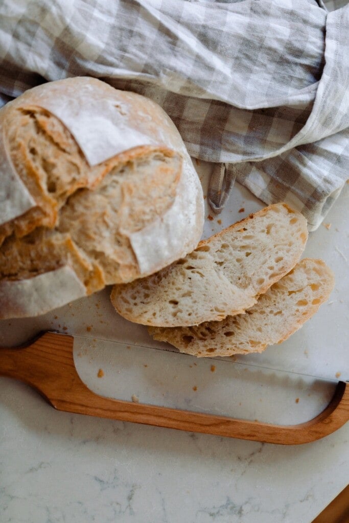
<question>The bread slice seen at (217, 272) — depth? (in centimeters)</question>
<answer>That's 56.1 cm.</answer>
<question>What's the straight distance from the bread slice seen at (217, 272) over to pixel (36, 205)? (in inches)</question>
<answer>Roughly 6.6 in.</answer>
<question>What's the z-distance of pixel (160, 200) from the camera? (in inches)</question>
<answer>19.0 in from the camera.</answer>
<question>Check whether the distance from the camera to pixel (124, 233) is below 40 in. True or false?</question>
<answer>True</answer>
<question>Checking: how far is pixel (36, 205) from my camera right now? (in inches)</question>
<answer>18.0 in from the camera.</answer>
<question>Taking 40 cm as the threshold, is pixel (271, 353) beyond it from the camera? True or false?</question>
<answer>True</answer>
